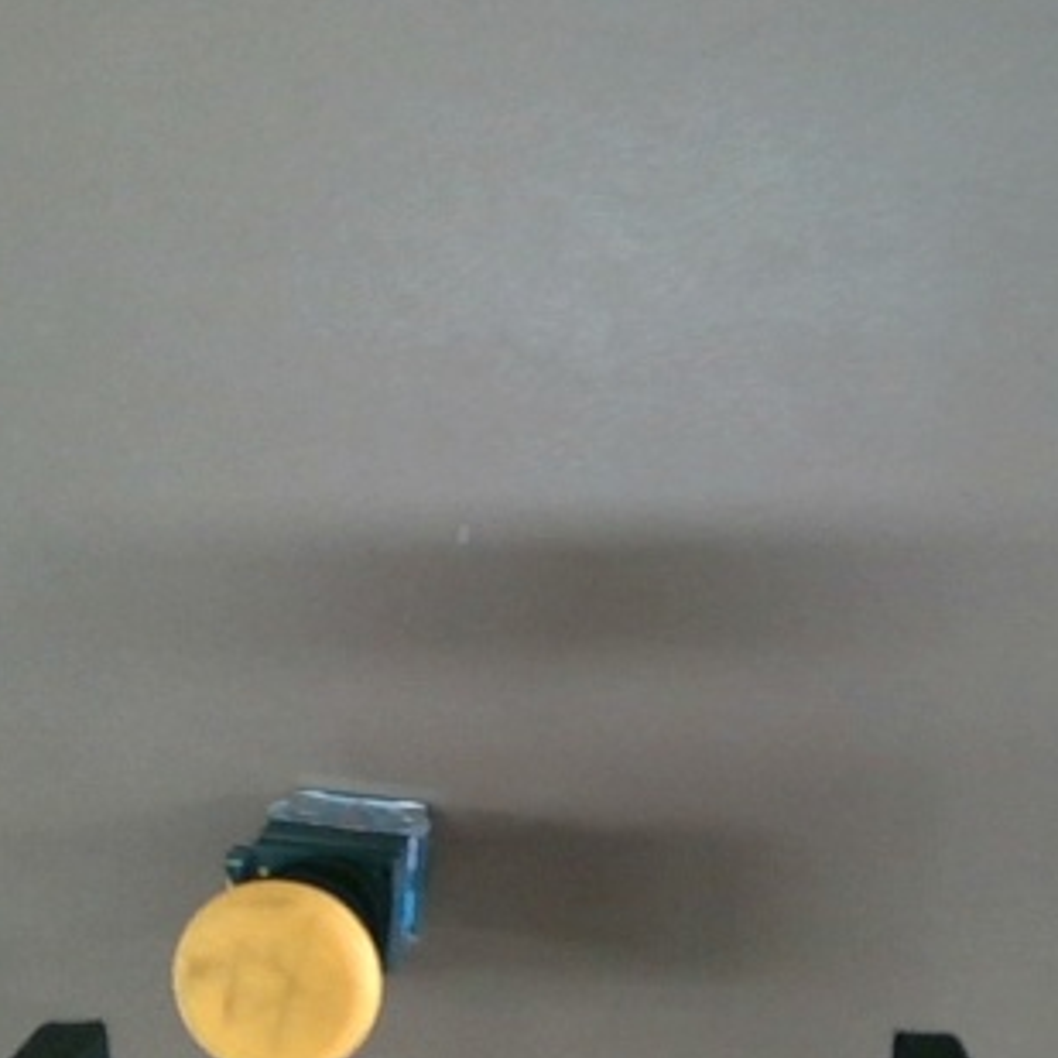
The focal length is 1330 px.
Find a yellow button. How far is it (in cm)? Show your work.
Pixel: (275, 963)
Opposite edges: (172, 979), (381, 979)
Size in the image = 381 - 172 = 209 px
Real size ≈ 3.9 cm
Distance from the camera = focal length · real size / size in the image = 1330 · 3.9 / 209 = 24.8 cm
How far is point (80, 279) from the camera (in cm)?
30.9
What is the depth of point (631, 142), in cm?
30.3
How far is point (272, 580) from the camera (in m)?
0.32
